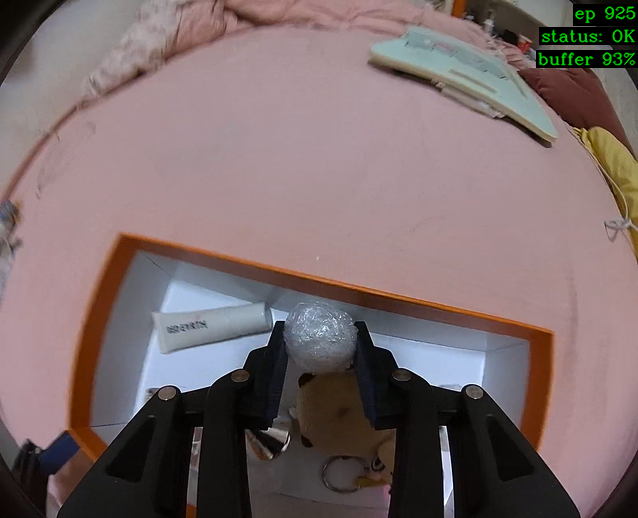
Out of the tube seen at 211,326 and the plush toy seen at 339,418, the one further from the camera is the tube.
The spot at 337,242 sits 0.174 m from the camera.
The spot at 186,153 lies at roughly 0.225 m from the camera.
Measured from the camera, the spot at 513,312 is 0.145 m away.
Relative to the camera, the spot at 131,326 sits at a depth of 0.122 m.
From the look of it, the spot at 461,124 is 0.245 m from the camera.
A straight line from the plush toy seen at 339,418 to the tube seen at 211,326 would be 0.091 m long.
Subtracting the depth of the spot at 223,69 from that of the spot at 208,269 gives -0.216 m.
